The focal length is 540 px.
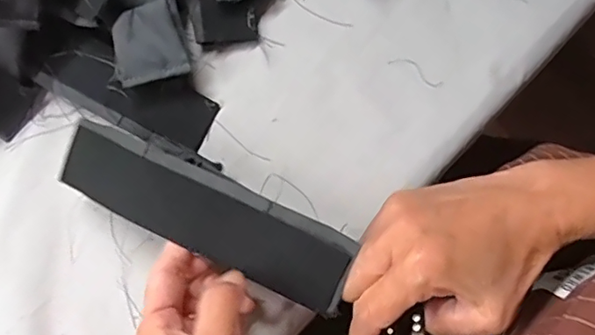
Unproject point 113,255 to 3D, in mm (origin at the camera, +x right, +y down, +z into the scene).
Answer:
(-120, 57, 355)

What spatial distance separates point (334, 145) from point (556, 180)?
139 millimetres

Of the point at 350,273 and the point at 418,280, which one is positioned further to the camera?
the point at 350,273

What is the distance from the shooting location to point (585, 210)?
0.938ft

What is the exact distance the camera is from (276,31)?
0.383 metres

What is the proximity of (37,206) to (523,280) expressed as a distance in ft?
0.988

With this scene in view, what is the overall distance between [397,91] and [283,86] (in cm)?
7.9

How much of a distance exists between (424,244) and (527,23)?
203mm

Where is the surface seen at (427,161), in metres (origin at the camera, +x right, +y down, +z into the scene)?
(0.088, -0.004, 0.366)

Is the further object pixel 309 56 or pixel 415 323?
pixel 309 56

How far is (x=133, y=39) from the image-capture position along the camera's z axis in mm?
352

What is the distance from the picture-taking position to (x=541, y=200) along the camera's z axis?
289mm

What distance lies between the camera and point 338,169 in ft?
1.205

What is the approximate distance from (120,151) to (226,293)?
11.3cm

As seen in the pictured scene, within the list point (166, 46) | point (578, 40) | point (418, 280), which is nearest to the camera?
point (418, 280)

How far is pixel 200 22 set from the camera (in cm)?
37.0

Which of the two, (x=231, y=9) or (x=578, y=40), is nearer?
(x=231, y=9)

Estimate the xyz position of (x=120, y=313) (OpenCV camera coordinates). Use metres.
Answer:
(-0.113, 0.093, 0.350)

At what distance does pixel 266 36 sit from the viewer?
1.252 ft

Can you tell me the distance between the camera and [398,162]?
36.6cm

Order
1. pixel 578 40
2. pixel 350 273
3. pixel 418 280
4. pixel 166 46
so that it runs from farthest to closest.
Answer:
pixel 578 40 > pixel 166 46 > pixel 350 273 > pixel 418 280

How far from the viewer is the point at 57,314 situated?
35.1 centimetres

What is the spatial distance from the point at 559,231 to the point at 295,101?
183 mm
